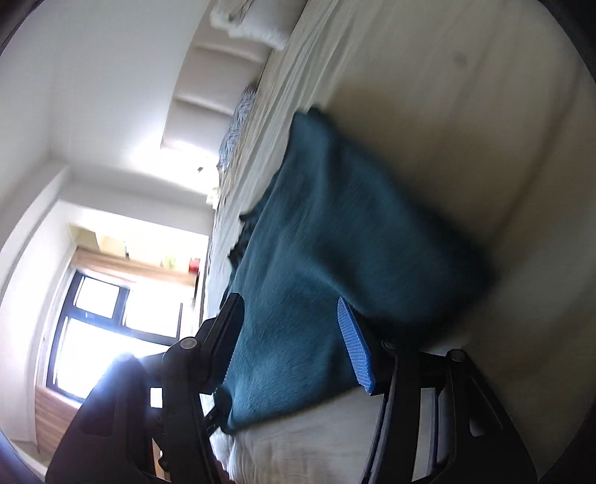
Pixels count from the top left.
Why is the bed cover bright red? The bed cover isn't red; it's a pale cream colour.
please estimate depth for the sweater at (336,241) 0.15 metres
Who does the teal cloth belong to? The photo doesn't show who owns the teal cloth, so I can't tell.
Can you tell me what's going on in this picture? A black gripper with a blue ridged pad is reaching toward a dark teal piece of fabric lying on a bed with a pale cover, with a bright window in the background.
